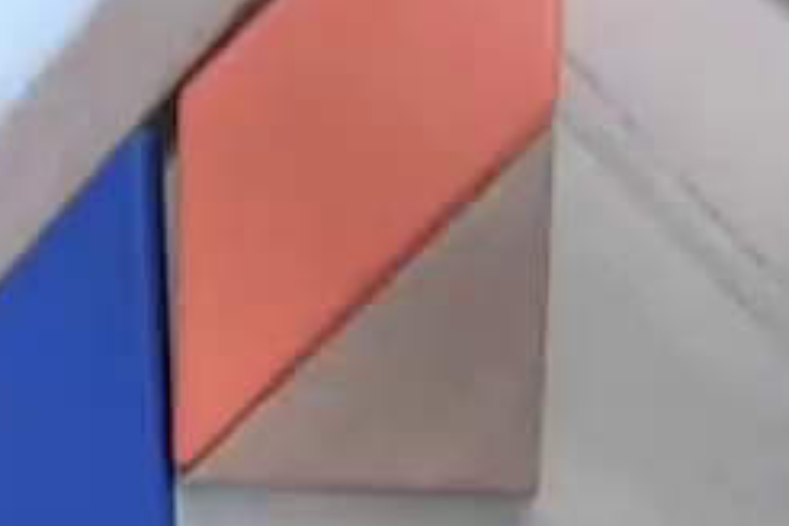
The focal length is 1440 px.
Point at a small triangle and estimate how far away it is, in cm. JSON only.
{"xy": [418, 399], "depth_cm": 14.0}
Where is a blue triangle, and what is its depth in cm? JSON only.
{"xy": [8, 489], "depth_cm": 14.1}
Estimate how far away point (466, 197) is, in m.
0.14
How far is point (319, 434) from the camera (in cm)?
14.0
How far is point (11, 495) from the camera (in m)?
0.14
